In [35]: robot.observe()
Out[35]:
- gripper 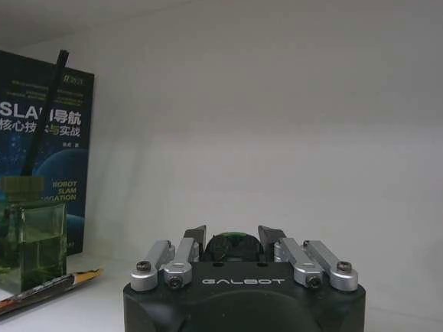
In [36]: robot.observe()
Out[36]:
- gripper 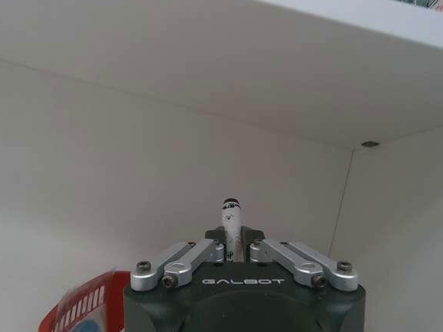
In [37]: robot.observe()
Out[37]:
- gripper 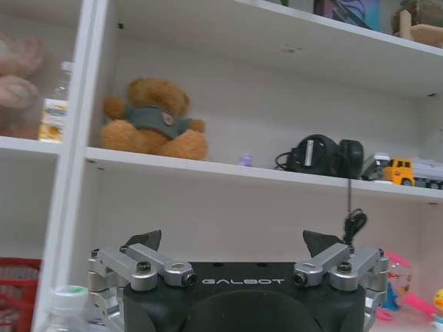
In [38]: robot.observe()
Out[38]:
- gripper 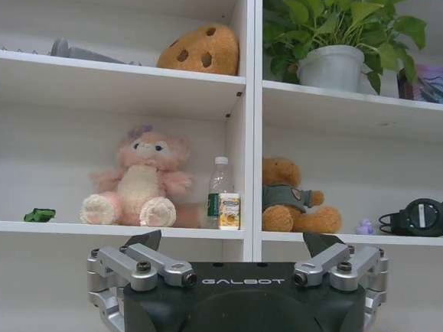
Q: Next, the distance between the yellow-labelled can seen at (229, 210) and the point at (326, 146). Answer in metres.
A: Approximately 0.474 m
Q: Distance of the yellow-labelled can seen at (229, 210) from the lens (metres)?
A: Approximately 0.651 m
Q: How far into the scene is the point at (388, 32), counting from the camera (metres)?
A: Approximately 0.818 m
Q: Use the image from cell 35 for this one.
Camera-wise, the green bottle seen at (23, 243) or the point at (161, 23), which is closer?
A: The green bottle seen at (23, 243)
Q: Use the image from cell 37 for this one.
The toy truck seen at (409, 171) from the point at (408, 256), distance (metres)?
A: Approximately 0.310 m
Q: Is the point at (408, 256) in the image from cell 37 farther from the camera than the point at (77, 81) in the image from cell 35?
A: Yes
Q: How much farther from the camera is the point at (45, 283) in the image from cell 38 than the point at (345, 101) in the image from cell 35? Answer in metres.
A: 0.456 m
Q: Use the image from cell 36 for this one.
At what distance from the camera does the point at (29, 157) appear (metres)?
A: Approximately 0.368 m
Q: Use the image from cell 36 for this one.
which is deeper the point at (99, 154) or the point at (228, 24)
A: The point at (99, 154)
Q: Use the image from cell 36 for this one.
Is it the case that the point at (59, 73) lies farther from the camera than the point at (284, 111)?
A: Yes
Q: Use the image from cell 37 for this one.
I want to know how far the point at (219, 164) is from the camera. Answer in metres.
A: Approximately 0.545 m
